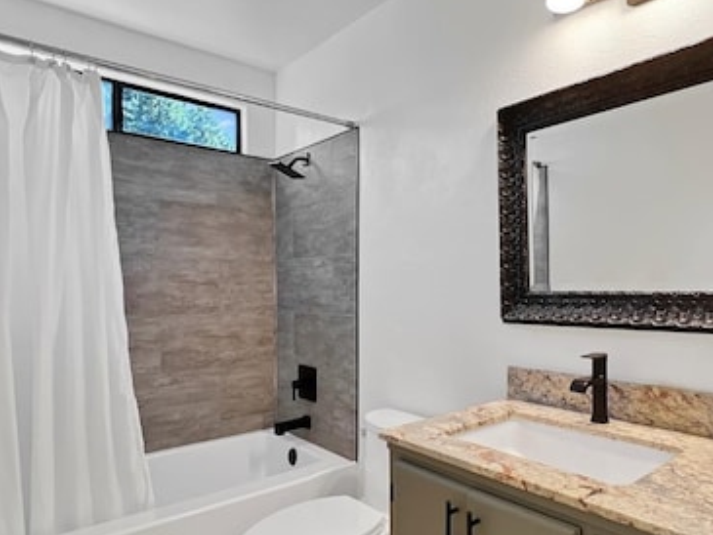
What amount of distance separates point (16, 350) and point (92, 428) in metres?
0.38

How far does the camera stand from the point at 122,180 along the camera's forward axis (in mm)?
2780

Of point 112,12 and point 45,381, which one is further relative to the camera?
point 112,12

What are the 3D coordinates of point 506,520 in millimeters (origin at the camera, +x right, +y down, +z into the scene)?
(332, 552, 1062)

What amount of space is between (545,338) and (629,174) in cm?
58

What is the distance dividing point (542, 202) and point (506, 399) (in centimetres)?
69

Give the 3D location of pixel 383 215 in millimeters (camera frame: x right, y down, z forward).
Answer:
(144, -225, 2345)

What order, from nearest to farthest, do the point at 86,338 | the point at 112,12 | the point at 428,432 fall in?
the point at 428,432 < the point at 86,338 < the point at 112,12

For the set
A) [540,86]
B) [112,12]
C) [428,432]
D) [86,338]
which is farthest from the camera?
[112,12]

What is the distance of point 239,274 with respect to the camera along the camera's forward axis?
309 cm

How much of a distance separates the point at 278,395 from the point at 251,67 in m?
1.91

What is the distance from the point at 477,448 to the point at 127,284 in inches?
82.4

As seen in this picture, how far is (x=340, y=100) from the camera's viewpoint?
2.68m

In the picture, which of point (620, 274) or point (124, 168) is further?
point (124, 168)

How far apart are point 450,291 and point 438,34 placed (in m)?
1.03

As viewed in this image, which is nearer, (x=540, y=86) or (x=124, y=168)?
(x=540, y=86)

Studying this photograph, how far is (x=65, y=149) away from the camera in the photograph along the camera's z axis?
2.12 metres

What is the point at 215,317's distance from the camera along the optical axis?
2.99m

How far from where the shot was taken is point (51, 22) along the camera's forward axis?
267cm

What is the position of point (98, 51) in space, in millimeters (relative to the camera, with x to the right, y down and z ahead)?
(-1189, -1018, 2762)

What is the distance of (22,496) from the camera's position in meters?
1.92

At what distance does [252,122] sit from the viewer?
329cm

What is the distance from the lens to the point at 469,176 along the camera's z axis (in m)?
1.92
